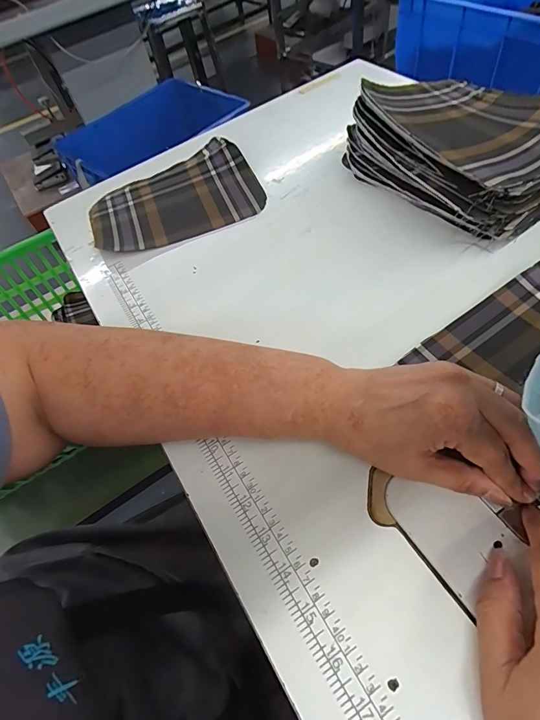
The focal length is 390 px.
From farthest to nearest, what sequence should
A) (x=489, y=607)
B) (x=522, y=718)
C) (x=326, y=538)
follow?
(x=326, y=538) > (x=489, y=607) > (x=522, y=718)

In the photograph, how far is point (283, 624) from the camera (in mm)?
228

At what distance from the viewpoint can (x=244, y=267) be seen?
0.405m

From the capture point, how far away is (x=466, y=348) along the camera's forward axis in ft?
1.013

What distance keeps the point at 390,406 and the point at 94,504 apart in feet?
1.796

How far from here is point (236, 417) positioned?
25.5 cm

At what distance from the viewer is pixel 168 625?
31.1 centimetres

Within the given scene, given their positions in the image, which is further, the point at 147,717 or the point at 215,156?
the point at 215,156

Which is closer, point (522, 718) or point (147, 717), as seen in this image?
point (522, 718)

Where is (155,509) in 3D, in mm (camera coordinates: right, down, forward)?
(-151, 196, 508)

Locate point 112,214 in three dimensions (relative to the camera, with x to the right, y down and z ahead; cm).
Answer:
(-19.4, -17.8, 47.5)

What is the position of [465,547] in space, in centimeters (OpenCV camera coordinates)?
(12.0, 11.5, 23.8)

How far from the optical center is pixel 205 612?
343 millimetres

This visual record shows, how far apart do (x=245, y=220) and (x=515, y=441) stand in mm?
344

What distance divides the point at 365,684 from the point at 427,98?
511mm

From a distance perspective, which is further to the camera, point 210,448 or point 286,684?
point 210,448

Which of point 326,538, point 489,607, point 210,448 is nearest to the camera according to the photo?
point 489,607

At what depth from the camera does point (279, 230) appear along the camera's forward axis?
419 mm

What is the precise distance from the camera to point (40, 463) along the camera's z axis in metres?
0.277

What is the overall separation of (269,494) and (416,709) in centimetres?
13.5

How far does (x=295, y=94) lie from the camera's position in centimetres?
59.5

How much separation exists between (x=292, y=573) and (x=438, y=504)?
10.4 cm

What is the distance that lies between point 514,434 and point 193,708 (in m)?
0.281
